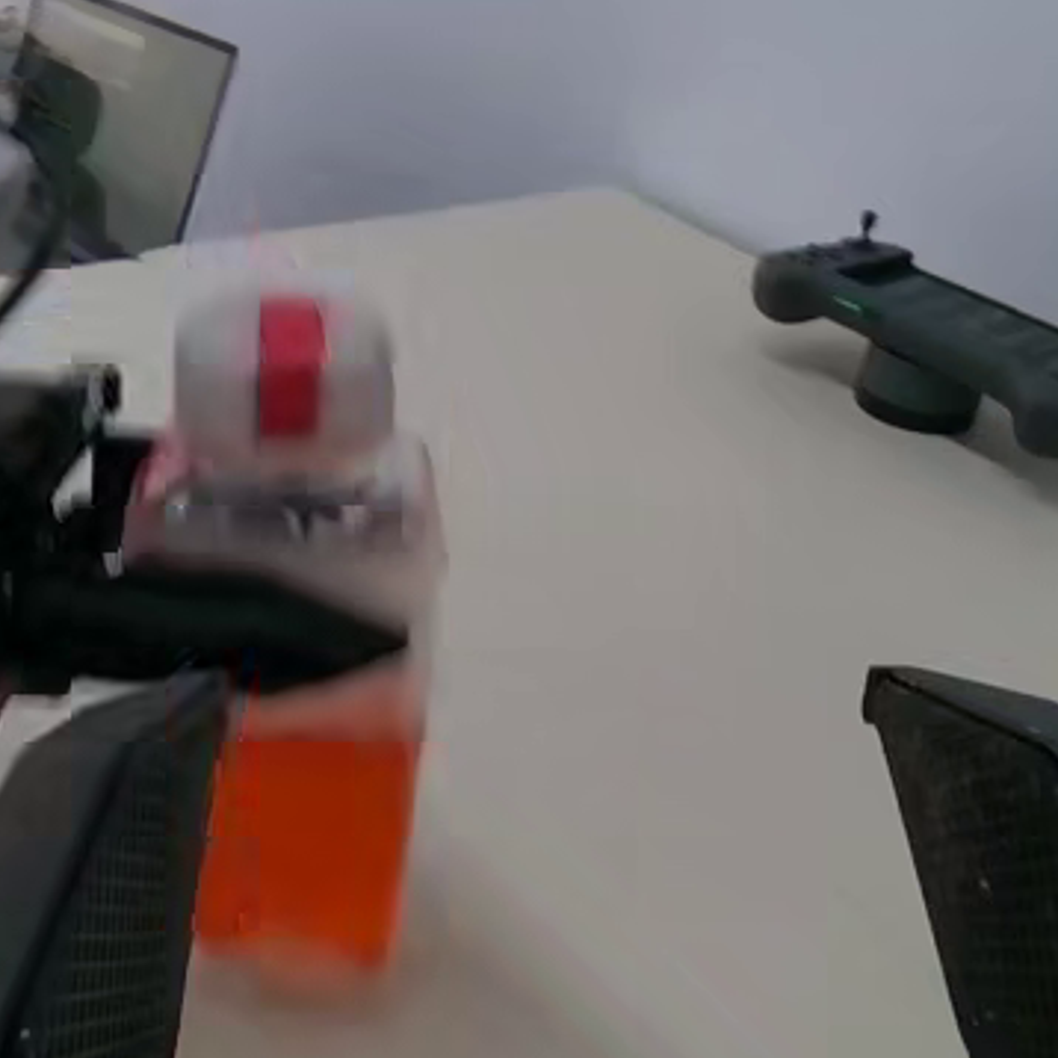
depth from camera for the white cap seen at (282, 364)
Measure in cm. 19.7
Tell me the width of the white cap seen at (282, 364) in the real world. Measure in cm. 3.8
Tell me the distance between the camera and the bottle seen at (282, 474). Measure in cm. 21.0
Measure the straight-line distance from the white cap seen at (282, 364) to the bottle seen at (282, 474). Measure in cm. 2.1
